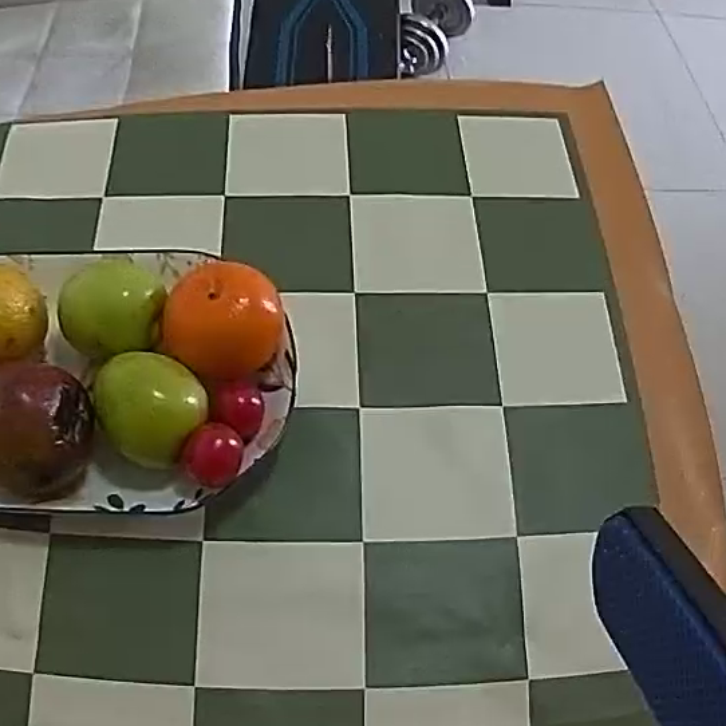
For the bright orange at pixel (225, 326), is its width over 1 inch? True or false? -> true
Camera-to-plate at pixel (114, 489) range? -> about 15.7 inches
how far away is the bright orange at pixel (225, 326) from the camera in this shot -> about 15.8 inches
